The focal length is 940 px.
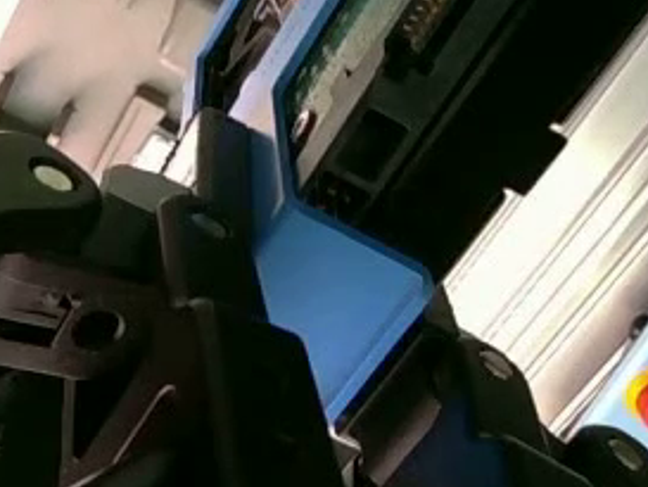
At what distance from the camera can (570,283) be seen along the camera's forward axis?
0.560 m

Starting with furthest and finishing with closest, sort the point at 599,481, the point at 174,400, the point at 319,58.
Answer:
the point at 319,58 > the point at 599,481 > the point at 174,400

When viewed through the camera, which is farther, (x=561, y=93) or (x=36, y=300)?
(x=561, y=93)

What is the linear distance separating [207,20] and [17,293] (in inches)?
14.65

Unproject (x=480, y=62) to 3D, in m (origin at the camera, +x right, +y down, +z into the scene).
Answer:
(0.021, -0.024, 0.128)

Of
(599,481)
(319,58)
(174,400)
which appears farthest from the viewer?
(319,58)

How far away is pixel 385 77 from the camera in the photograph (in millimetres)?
130

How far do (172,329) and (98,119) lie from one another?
399 millimetres

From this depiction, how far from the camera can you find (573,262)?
0.552m

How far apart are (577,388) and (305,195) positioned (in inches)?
19.67

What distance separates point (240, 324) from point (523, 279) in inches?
18.78

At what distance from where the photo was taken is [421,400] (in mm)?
132

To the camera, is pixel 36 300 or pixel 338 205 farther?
pixel 338 205

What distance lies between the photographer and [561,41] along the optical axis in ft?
0.416

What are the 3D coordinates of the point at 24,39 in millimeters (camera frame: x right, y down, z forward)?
(-148, -101, 456)

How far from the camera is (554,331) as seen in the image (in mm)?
575

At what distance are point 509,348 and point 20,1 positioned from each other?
34.1cm

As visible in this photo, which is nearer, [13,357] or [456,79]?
[13,357]

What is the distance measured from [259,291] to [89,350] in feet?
0.070

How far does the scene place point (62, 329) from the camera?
106mm

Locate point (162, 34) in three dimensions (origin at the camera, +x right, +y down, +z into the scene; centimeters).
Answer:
(-7.9, -10.2, 45.8)

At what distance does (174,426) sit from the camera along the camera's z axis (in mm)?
88

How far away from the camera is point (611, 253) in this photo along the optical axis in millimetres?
552
